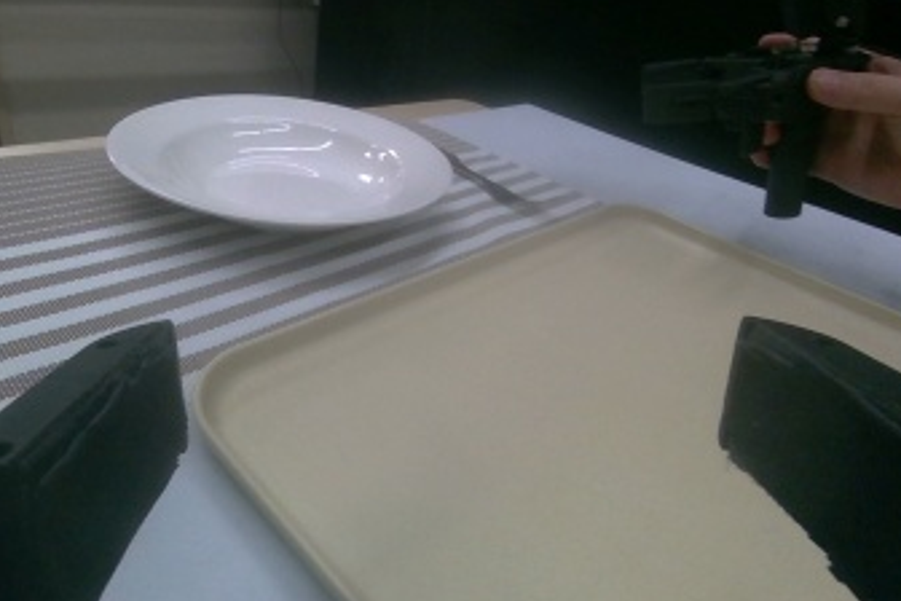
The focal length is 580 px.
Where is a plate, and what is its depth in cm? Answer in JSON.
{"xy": [269, 162], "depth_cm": 41.9}
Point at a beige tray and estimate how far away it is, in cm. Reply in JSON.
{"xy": [462, 430], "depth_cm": 23.3}
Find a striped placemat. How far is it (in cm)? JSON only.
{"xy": [17, 256], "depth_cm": 28.6}
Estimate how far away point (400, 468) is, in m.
0.212
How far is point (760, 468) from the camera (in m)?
0.082
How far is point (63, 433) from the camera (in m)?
0.064
